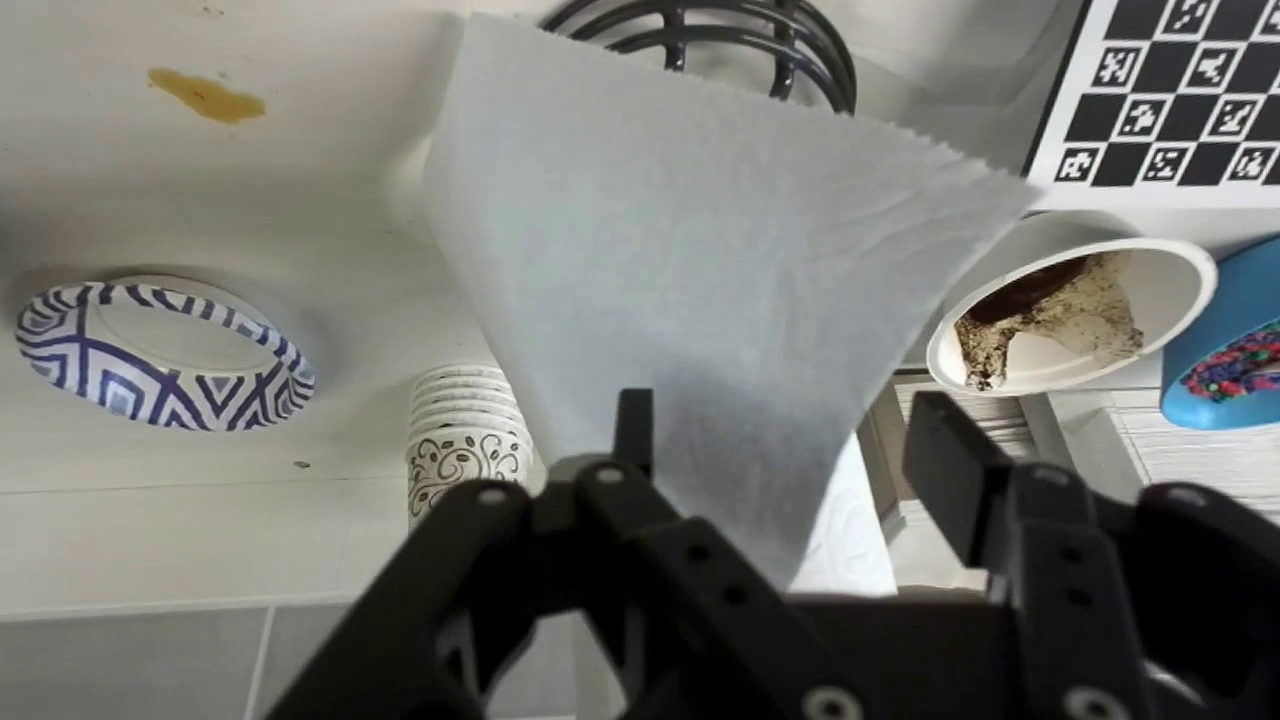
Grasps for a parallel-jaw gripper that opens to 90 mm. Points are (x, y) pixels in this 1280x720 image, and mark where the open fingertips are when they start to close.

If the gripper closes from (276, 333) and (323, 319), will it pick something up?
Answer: Yes

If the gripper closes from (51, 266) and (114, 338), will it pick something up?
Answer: No

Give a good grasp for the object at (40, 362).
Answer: [[11, 285], [152, 322]]

